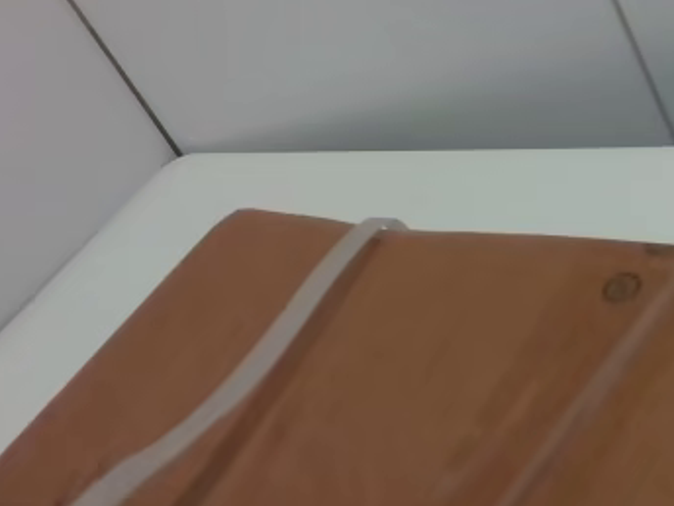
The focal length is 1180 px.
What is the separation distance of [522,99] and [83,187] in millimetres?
416

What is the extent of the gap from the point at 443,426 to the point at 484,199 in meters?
0.380

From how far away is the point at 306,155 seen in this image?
880mm

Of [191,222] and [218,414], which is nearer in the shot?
[218,414]

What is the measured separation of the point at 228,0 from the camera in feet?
2.763

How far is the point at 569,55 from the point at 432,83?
11.0cm

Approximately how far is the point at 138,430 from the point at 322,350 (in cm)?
7.7

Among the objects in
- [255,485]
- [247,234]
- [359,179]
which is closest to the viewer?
[255,485]

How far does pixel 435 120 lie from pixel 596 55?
0.144m

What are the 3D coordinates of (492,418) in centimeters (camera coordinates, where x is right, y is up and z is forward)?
(4.1, -4.4, 31.7)

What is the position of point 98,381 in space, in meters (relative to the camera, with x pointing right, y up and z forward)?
(-0.093, -0.050, 0.458)

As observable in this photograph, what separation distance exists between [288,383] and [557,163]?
0.340 meters

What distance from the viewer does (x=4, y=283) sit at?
95.6 centimetres

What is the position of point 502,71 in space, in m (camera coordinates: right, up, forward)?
(0.101, 0.111, 0.734)

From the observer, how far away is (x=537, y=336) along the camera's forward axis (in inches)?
13.07

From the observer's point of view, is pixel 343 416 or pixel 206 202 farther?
pixel 206 202

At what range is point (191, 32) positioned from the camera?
2.929ft

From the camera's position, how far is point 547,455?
0.966 feet

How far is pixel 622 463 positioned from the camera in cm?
27.9

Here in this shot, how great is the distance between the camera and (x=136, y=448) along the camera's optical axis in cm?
40.7

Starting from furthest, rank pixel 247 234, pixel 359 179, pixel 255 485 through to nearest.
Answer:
pixel 359 179 → pixel 247 234 → pixel 255 485

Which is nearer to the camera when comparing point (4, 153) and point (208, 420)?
point (208, 420)

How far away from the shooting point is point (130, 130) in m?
1.016
